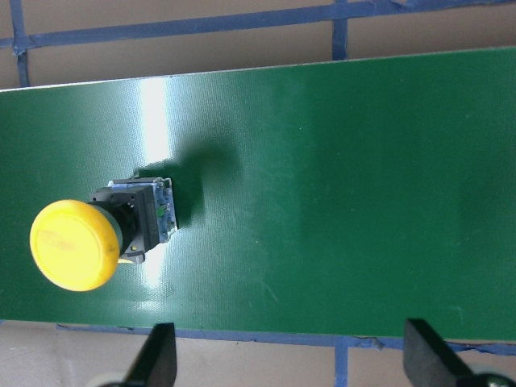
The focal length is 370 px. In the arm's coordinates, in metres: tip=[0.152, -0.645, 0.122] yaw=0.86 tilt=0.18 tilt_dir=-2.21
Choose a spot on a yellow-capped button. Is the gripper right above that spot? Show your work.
Yellow-capped button: pixel (74, 242)
Spot straight below the gripper: (297, 284)
Error right in the image: about -0.089 m
Error up in the image: about 0.039 m
Image right, in the arm's axes = (cos(yaw), sin(yaw)) = (cos(0.86), sin(0.86)) = (0.652, 0.758)
Image up, in the arm's axes = (-sin(yaw), cos(yaw)) = (-0.758, 0.652)
Move = error right * image right + error up * image up = -0.089 * (0.652, 0.758) + 0.039 * (-0.758, 0.652) = (-0.088, -0.042) m
Goal = tip + move = (0.152, -0.645) + (-0.088, -0.042) = (0.064, -0.687) m
Length of the move = sqrt((-0.088)^2 + (-0.042)^2) = 0.098 m
Lined up (within 0.02 m)? 0.098 >= 0.02, so no
